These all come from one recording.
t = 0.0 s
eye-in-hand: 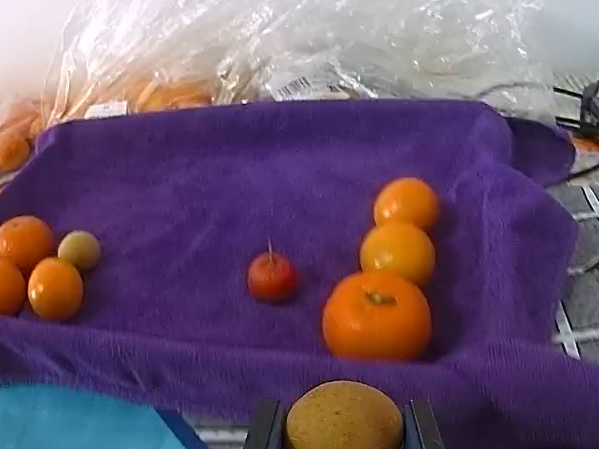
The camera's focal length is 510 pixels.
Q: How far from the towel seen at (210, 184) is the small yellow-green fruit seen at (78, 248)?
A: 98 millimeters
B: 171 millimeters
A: A: 98 millimeters
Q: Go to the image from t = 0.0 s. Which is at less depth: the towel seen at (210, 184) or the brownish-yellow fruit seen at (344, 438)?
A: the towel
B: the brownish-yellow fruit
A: B: the brownish-yellow fruit
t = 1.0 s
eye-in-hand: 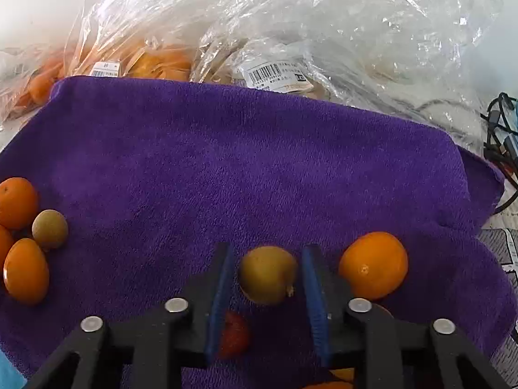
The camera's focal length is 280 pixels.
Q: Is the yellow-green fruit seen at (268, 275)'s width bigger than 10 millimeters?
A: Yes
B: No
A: A: Yes
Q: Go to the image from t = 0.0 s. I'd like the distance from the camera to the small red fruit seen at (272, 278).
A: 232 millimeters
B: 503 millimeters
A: A: 232 millimeters
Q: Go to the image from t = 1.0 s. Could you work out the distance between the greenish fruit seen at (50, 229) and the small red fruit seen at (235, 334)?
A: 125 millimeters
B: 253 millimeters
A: A: 125 millimeters
